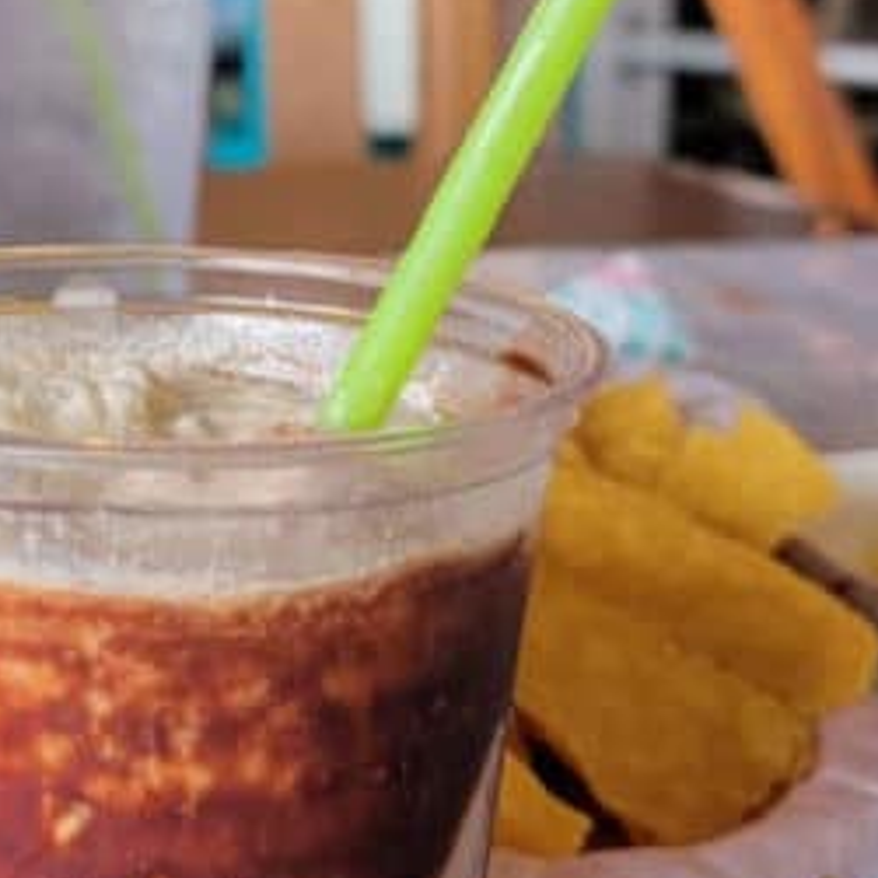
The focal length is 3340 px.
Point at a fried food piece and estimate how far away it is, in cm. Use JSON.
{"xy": [708, 592], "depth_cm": 49.0}
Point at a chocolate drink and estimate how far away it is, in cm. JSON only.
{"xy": [134, 848], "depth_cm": 34.4}
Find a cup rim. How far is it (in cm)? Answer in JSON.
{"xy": [148, 456], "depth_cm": 32.6}
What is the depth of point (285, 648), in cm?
34.0
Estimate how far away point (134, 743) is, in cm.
34.1
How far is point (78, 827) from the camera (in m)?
0.343
